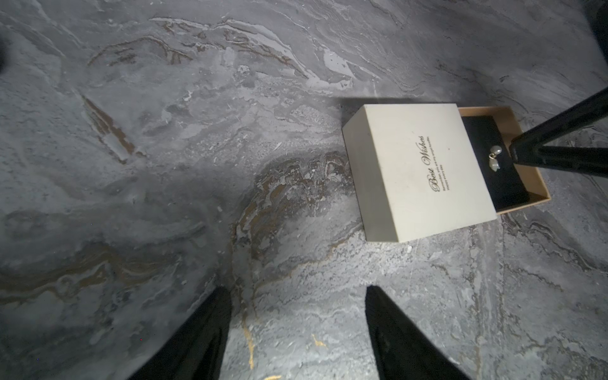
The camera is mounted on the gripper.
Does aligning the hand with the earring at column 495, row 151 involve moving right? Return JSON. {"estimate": true}
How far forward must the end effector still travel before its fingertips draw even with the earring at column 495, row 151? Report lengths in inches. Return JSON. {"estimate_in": 4.8}
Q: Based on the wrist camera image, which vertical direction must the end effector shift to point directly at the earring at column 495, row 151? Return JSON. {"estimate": "up"}
